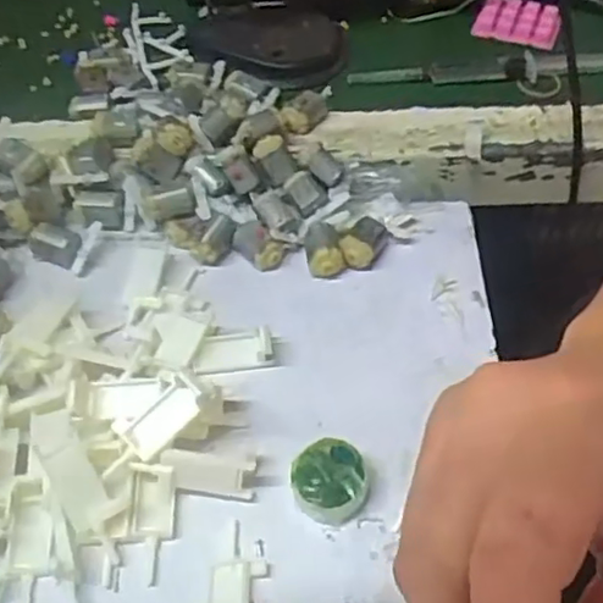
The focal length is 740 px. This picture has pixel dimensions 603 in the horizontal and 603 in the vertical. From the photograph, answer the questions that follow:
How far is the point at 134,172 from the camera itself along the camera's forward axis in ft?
1.409

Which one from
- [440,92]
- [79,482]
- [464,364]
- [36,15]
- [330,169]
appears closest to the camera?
[79,482]

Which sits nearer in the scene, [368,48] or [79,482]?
[79,482]

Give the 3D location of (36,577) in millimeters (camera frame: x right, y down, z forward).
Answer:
(-111, 115, 311)

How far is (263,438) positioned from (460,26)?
0.375 m

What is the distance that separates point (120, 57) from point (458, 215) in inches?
10.26

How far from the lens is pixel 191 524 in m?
0.325

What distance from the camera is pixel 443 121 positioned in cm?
46.3

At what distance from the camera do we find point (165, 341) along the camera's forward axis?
0.387 m

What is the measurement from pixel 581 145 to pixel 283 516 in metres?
0.289

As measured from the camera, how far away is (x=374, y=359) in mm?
376

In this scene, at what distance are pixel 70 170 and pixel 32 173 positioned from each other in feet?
0.096

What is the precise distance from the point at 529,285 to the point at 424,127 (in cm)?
46.9

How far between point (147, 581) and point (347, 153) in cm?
26.6

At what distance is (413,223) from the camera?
1.401 feet

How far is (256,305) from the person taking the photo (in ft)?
1.309

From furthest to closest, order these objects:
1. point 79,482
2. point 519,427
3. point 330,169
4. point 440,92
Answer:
point 440,92, point 330,169, point 79,482, point 519,427

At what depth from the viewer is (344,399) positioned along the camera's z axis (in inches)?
14.28

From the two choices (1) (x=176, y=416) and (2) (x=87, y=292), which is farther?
(2) (x=87, y=292)

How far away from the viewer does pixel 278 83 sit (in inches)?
20.02

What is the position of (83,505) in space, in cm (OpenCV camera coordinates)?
(-9.1, 8.5, 30.9)

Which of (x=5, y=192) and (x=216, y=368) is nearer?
(x=216, y=368)

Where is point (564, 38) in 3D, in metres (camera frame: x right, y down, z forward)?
(0.193, -0.193, 0.540)
